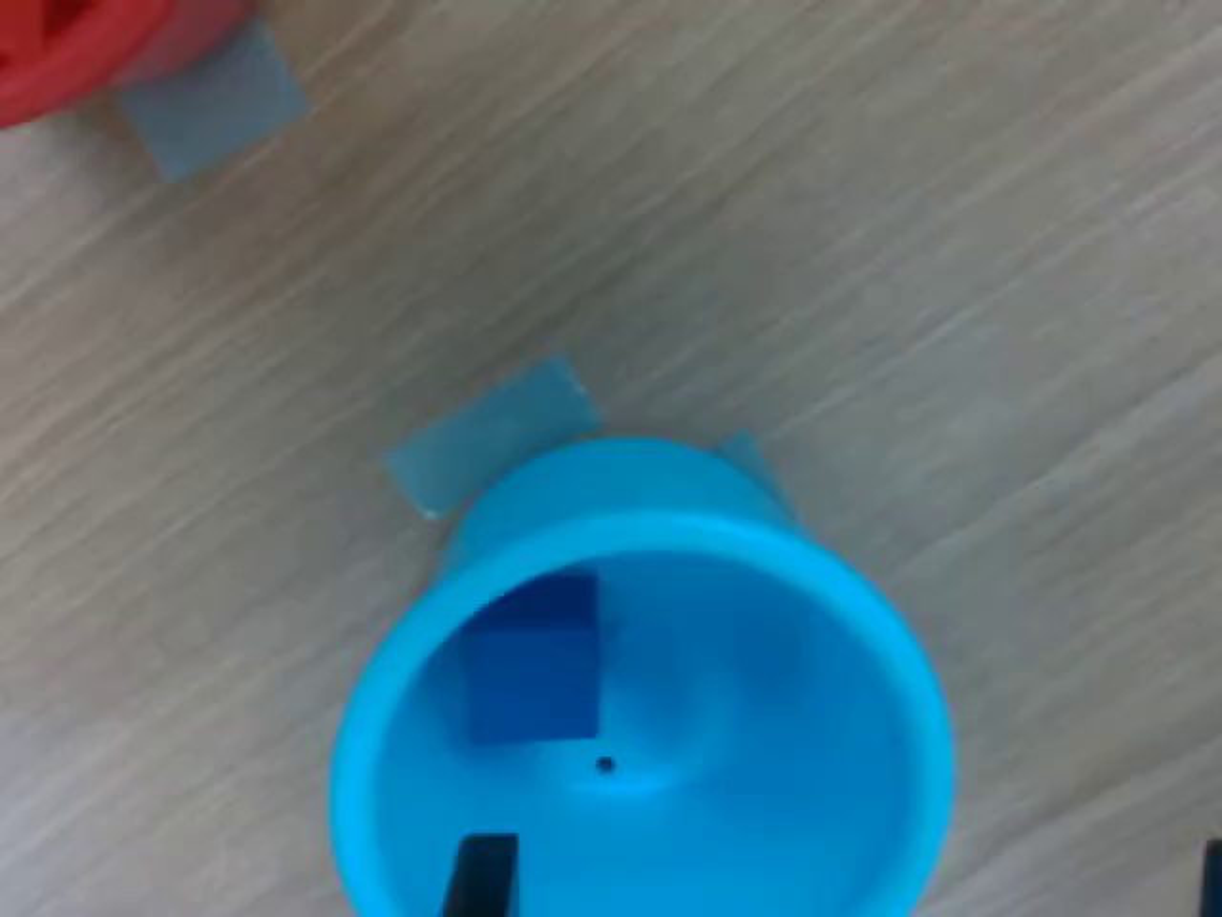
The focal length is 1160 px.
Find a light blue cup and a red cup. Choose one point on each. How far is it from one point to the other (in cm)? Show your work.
Light blue cup: pixel (774, 736), depth ≈ 24.9 cm
Red cup: pixel (65, 48), depth ≈ 14.9 cm
Offset in the image plane ≈ 15.2 cm
Depth offset = 24.9 - 14.9 = 10.0 cm
Distance = sqrt(offset in the image plane^2 + depth offset^2) = sqrt(15.2^2 + 10.0^2) = 18.2 cm
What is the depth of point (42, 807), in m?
0.265
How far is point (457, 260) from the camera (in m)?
0.233
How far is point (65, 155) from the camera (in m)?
0.224
